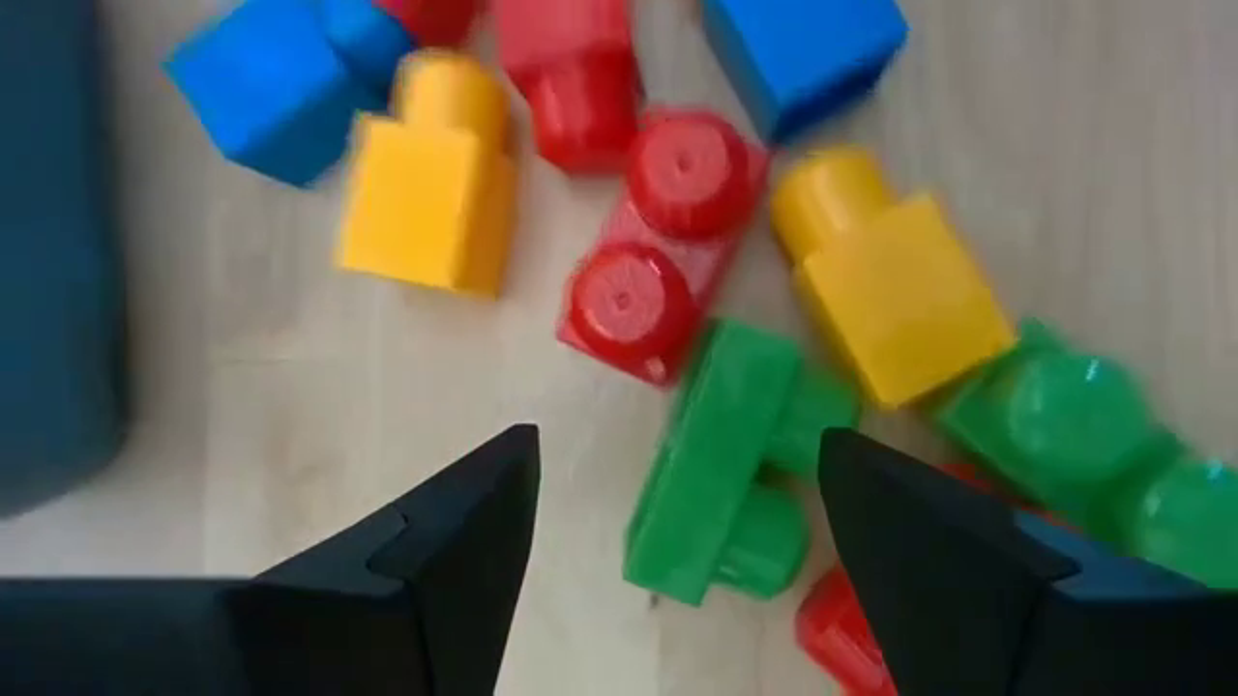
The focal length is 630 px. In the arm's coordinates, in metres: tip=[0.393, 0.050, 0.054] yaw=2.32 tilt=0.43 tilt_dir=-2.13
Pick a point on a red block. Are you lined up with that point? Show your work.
Red block: at (643, 287)
Where the gripper would land: (686, 450)
Offset right in the image ≈ -0.008 m
Offset up in the image ≈ 0.035 m
Image right, in the arm's axes = (cos(yaw), sin(yaw)) = (cos(2.32), sin(2.32)) = (-0.681, 0.732)
Image up, in the arm's axes = (-sin(yaw), cos(yaw)) = (-0.732, -0.681)
Move = offset right × image right + offset up × image up = -0.008 × (-0.681, 0.732) + 0.035 × (-0.732, -0.681) = (-0.020, -0.030) m
New position = tip + move = (0.393, 0.050) + (-0.020, -0.030) = (0.373, 0.020) m
Length of the move = √((-0.020)² + (-0.030)²) = 0.036 m
Lined up (within 0.02 m)? 0.036 ≥ 0.02, so no
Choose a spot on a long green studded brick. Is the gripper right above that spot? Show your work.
Long green studded brick: at (720, 524)
Where the gripper would land: (686, 450)
Offset right in the image ≈ 0.008 m
Offset up in the image ≈ -0.015 m
Image right, in the arm's axes = (cos(yaw), sin(yaw)) = (cos(2.32), sin(2.32)) = (-0.681, 0.732)
Image up, in the arm's axes = (-sin(yaw), cos(yaw)) = (-0.732, -0.681)
Move = offset right × image right + offset up × image up = 0.008 × (-0.681, 0.732) + (-0.015) × (-0.732, -0.681) = (0.006, 0.016) m
New position = tip + move = (0.393, 0.050) + (0.006, 0.016) = (0.399, 0.066) m
Length of the move = √(0.006² + 0.016²) = 0.017 m
Lined up (within 0.02 m)? 0.017 < 0.02, so yes
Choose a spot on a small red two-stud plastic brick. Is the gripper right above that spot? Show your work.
Small red two-stud plastic brick: at (836, 638)
Where the gripper would land: (686, 450)
Offset right in the image ≈ 0.033 m
Offset up in the image ≈ -0.042 m
Image right, in the arm's axes = (cos(yaw), sin(yaw)) = (cos(2.32), sin(2.32)) = (-0.681, 0.732)
Image up, in the arm's axes = (-sin(yaw), cos(yaw)) = (-0.732, -0.681)
Move = offset right × image right + offset up × image up = 0.033 × (-0.681, 0.732) + (-0.042) × (-0.732, -0.681) = (0.008, 0.053) m
New position = tip + move = (0.393, 0.050) + (0.008, 0.053) = (0.401, 0.103) m
Length of the move = √(0.008² + 0.053²) = 0.054 m
Lined up (within 0.02 m)? 0.054 ≥ 0.02, so no
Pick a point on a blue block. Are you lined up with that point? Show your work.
Blue block: at (277, 95)
Where the gripper would land: (686, 450)
Offset right in the image ≈ -0.098 m
Offset up in the image ≈ 0.086 m
Image right, in the arm's axes = (cos(yaw), sin(yaw)) = (cos(2.32), sin(2.32)) = (-0.681, 0.732)
Image up, in the arm's axes = (-sin(yaw), cos(yaw)) = (-0.732, -0.681)
Move = offset right × image right + offset up × image up = -0.098 × (-0.681, 0.732) + 0.086 × (-0.732, -0.681) = (0.004, -0.130) m
New position = tip + move = (0.393, 0.050) + (0.004, -0.130) = (0.397, -0.080) m
Length of the move = √(0.004² + (-0.130)²) = 0.130 m
Lined up (within 0.02 m)? 0.130 ≥ 0.02, so no
